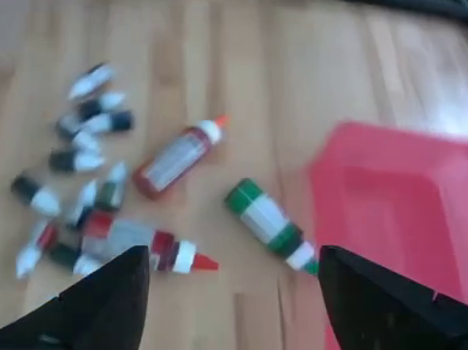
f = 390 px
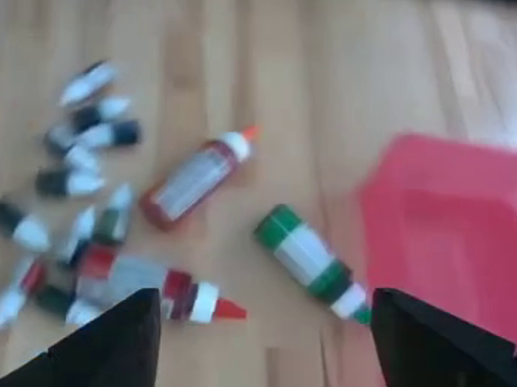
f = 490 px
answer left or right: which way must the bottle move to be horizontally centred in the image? right
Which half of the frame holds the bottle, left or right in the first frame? left
